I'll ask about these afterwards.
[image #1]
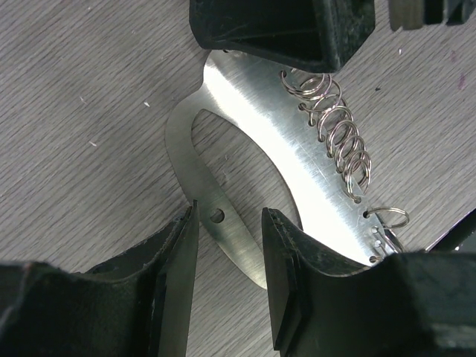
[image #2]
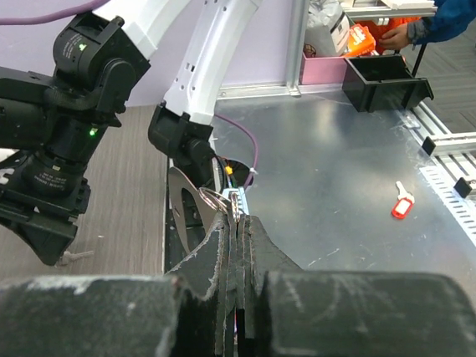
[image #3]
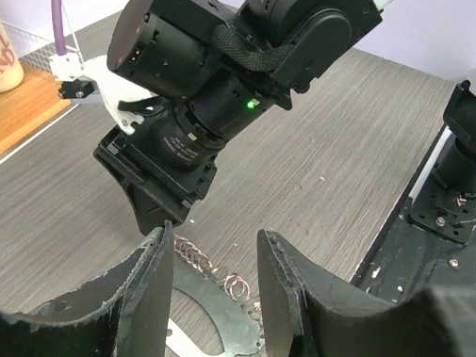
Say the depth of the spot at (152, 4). 21cm
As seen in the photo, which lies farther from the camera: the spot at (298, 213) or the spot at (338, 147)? the spot at (338, 147)
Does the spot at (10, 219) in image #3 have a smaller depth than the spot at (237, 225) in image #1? nope
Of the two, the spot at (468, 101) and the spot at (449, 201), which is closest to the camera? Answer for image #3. the spot at (468, 101)
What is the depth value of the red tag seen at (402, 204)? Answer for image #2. 54cm
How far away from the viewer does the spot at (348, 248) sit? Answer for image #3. 43cm
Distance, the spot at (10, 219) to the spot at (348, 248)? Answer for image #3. 41cm
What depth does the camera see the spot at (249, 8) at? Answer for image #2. 43cm
